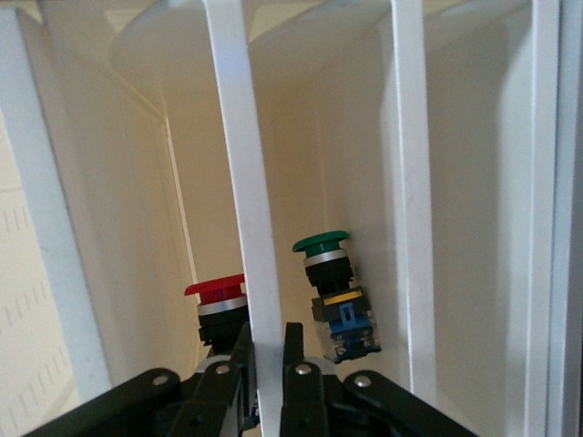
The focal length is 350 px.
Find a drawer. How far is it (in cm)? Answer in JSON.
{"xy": [245, 209], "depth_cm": 12.6}
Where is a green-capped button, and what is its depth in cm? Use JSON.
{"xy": [333, 292], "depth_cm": 21.9}
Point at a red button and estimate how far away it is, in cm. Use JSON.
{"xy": [219, 305], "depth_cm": 21.2}
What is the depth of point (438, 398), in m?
0.27
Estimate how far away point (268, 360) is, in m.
0.14
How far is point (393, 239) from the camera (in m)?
0.17
